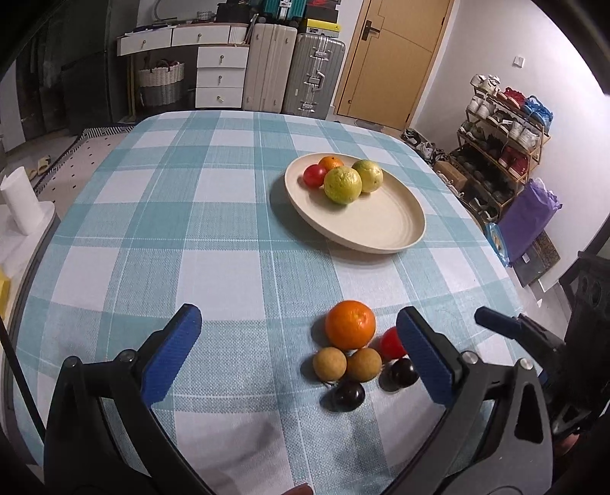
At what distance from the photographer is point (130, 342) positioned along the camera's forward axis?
0.454 feet

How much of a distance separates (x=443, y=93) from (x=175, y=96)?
2433mm

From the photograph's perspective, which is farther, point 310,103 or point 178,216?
point 310,103

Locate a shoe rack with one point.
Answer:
(503, 152)

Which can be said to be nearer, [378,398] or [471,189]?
[378,398]

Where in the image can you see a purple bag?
(530, 221)

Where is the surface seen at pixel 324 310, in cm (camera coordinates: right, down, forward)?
(2.2, 6.4, 20.1)

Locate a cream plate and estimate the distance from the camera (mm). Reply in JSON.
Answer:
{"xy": [381, 225], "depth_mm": 294}

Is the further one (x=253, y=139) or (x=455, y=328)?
(x=253, y=139)

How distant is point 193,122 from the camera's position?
41.3 cm

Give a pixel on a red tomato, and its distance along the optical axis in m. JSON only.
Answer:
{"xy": [313, 176], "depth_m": 0.298}

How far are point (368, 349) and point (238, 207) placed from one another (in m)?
0.203

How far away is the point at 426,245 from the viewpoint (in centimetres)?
29.4

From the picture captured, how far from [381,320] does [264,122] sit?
444 millimetres

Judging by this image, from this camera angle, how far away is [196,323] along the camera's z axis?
103mm

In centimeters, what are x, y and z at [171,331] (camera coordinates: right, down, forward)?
(-5.3, 3.8, 8.1)

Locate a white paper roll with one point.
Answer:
[19,202]

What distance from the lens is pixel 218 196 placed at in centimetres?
27.2

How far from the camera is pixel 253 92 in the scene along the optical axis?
1.397 metres

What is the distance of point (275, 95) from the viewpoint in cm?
143.8

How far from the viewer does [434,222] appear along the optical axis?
337 millimetres

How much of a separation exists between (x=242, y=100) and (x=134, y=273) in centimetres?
163.2
